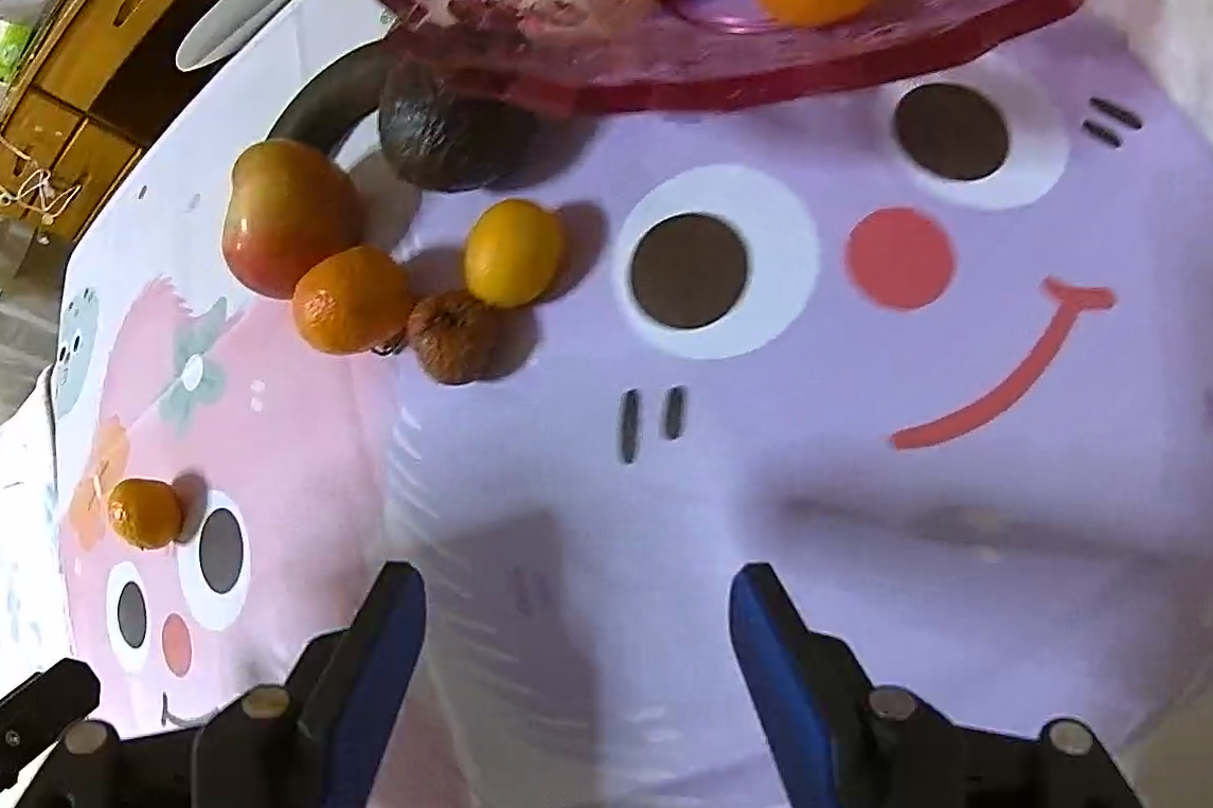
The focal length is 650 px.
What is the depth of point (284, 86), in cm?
33.9
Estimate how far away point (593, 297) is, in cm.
21.1
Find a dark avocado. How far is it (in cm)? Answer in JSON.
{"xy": [442, 138], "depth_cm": 20.0}
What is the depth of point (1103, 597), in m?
0.126
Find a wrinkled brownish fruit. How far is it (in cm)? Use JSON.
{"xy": [453, 329], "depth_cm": 20.4}
